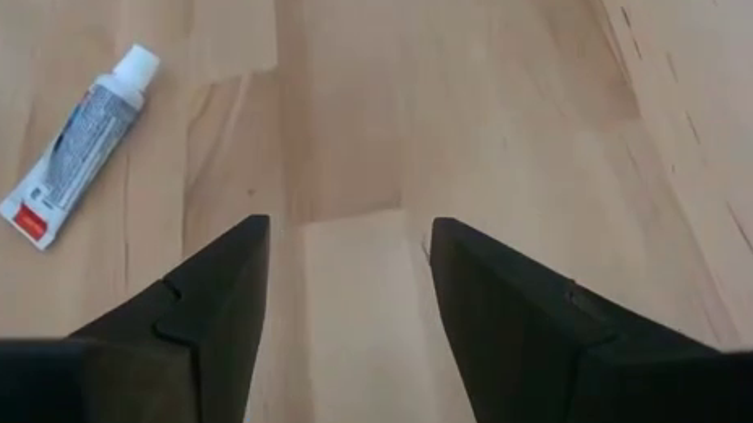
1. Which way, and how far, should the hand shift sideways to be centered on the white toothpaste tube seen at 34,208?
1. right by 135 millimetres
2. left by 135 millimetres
2. left by 135 millimetres
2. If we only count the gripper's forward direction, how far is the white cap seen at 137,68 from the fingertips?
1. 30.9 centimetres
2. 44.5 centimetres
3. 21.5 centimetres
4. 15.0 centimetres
4. 15.0 centimetres
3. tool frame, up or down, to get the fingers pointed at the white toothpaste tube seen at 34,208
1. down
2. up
1. down
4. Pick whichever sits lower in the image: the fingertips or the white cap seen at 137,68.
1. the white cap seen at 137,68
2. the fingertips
2. the fingertips
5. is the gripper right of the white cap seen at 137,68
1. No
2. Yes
2. Yes
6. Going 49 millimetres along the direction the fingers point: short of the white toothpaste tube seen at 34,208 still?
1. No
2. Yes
2. Yes
